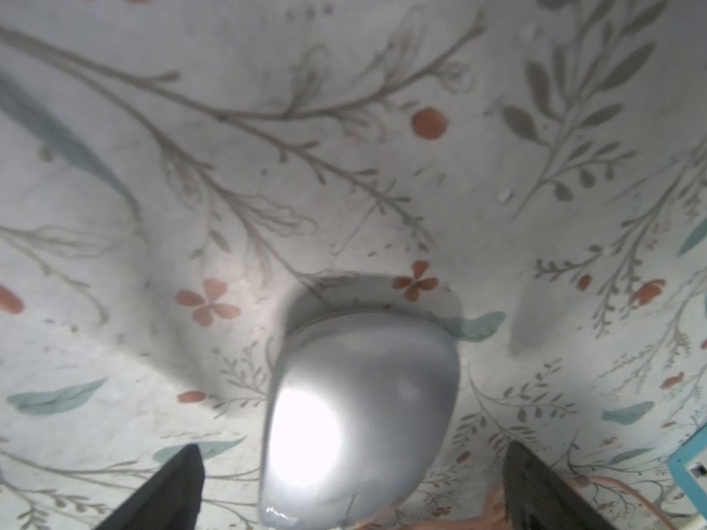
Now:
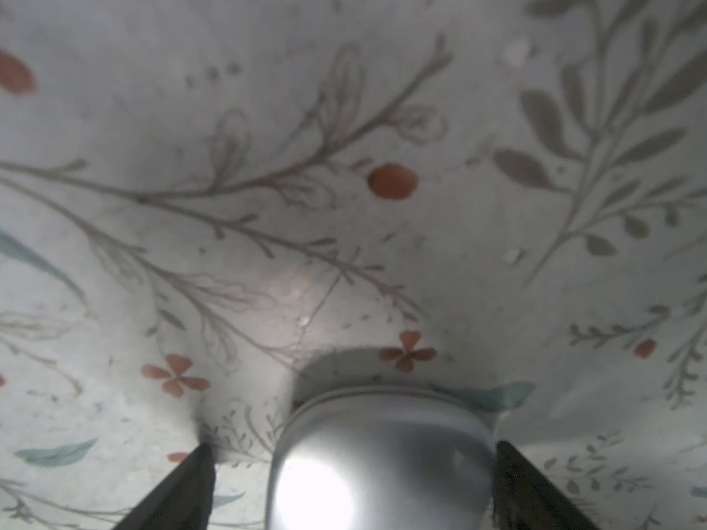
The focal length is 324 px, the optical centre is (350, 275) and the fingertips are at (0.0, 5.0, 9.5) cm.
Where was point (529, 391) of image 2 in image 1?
[501, 320]
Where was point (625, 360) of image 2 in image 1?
[570, 292]
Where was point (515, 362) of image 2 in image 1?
[494, 292]
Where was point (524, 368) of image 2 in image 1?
[499, 299]
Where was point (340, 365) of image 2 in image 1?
[359, 293]
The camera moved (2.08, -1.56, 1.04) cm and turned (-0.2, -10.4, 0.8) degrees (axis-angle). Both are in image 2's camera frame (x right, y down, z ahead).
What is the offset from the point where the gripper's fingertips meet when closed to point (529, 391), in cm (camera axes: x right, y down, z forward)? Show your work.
Same point in image 1: (501, 320)
Lens distortion: small
With the camera's turn undone = (501, 320) rotated by (0.2, 10.4, -0.8) degrees = (581, 321)
Disparity in y = 321 − 391 = -70 px
Pixels from centre = 321 − 275 = 46 px
Depth = (focal length × move down − pixels from centre × move ahead) / disparity = (324 × (-1.56) − 46 × 1.04) / (-70) = (-505.44 − 47.84) / (-70) = -553.28 / (-70) = 7.9 cm
Right of the camera = (x − centre x) × depth / focal length = (529 − 350) × 7.9 / 324 = 4.4 cm
Down from the camera = (y − centre y) × depth / focal length = (391 − 275) × 7.9 / 324 = 2.8 cm
From the fingertips = (right, down, depth) − fingertips = (4.4, 2.8, 7.9) − (0.0, 5.0, 9.5) = (4.4, -2.2, -1.6) cm
Between the fingers? no
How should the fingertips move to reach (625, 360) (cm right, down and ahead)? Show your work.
Same point in image 1: (570, 292)
Lens distortion: small
With the camera's turn undone = (570, 292) rotated by (0.2, 10.4, -0.8) degrees = (669, 289)
Disparity in y = 289 − 360 = -71 px
Pixels from centre = 289 − 275 = 14 px
Depth = (focal length × move down − pixels from centre × move ahead) / disparity = (324 × (-1.56) − 14 × 1.04) / (-71) = (-505.44 − 14.56) / (-71) = -520 / (-71) = 7.3 cm
Right of the camera = (x − centre x) × depth / focal length = (625 − 350) × 7.3 / 324 = 6.2 cm
Down from the camera = (y − centre y) × depth / focal length = (360 − 275) × 7.3 / 324 = 1.9 cm
From the fingertips = (right, down, depth) − fingertips = (6.2, 1.9, 7.3) − (0.0, 5.0, 9.5) = (6.2, -3.1, -2.2) cm
Between the fingers? no
